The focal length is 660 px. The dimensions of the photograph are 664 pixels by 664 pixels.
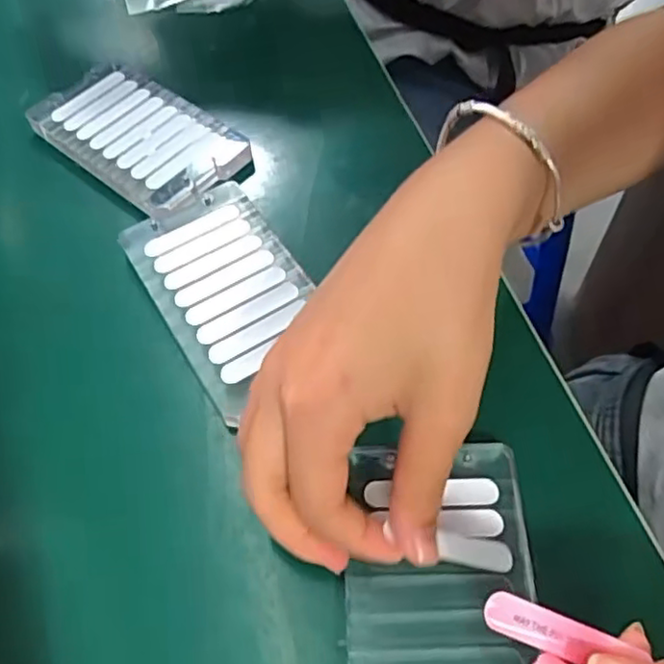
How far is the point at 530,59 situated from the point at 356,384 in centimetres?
55.9

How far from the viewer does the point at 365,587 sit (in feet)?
0.786

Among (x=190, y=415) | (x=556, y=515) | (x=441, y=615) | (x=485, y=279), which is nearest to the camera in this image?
(x=485, y=279)

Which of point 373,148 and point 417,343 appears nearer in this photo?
point 417,343

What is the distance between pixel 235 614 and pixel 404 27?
0.571 metres

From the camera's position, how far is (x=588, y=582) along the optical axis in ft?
0.815

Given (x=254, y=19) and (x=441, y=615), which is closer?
(x=441, y=615)

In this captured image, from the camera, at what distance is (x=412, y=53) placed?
63.9cm

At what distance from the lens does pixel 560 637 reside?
0.585 ft

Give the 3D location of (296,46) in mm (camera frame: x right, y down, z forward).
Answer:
(-23, -184, 423)

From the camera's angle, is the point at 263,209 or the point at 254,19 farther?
the point at 254,19

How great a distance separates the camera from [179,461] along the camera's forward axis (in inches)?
11.19

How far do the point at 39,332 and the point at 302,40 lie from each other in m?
0.249

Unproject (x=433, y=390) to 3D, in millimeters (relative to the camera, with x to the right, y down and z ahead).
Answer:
(31, 18, 203)

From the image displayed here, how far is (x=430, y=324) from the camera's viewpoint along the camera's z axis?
0.662ft

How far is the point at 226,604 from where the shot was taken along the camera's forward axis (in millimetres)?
252

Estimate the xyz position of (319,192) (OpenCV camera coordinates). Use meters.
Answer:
(-0.007, -0.075, 0.354)

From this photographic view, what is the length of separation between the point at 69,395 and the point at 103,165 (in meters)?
0.133

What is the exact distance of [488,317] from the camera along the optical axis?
208mm

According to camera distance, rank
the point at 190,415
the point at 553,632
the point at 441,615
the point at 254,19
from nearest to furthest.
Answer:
the point at 553,632, the point at 441,615, the point at 190,415, the point at 254,19

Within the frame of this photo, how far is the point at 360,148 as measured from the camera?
0.379 m

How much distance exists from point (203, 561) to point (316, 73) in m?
0.304

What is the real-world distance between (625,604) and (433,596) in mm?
73
